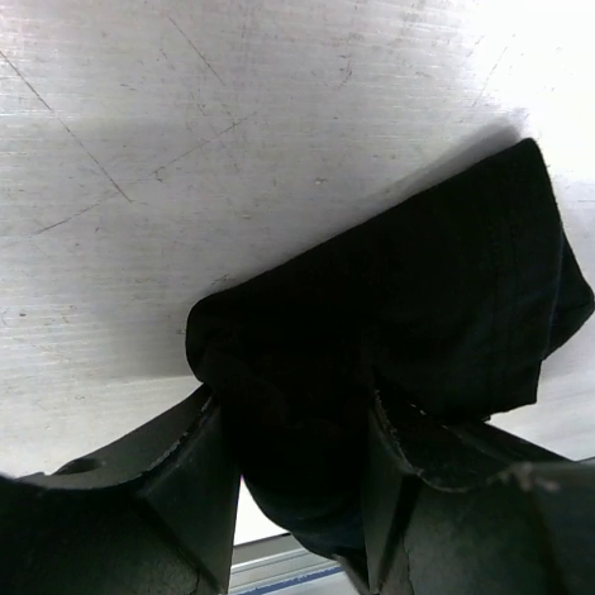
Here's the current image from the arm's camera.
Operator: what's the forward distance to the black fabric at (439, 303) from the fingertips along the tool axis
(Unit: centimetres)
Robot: 0.6 cm.
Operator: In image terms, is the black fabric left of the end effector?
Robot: No.
